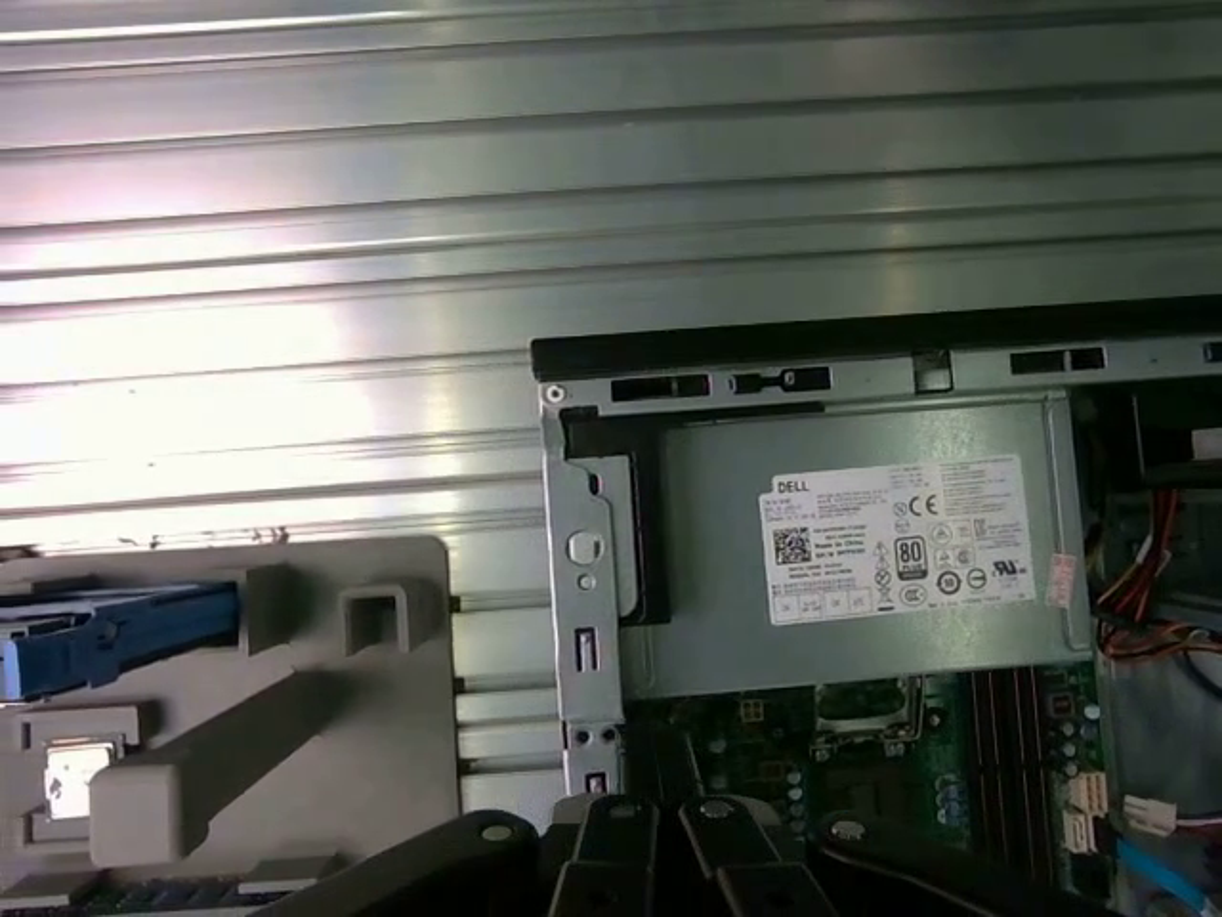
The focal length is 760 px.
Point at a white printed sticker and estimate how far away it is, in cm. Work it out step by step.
Pixel: (892, 539)
Edges: (764, 551), (1028, 527)
Apparent size = √((1028 - 764)² + (551 - 527)²) = 265 px
Real size ≈ 7.8 cm
Depth = focal length · real size / apparent size = 760 · 7.8 / 265 = 22.4 cm
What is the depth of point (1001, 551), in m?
0.217
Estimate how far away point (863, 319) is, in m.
0.209
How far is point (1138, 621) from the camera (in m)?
0.318
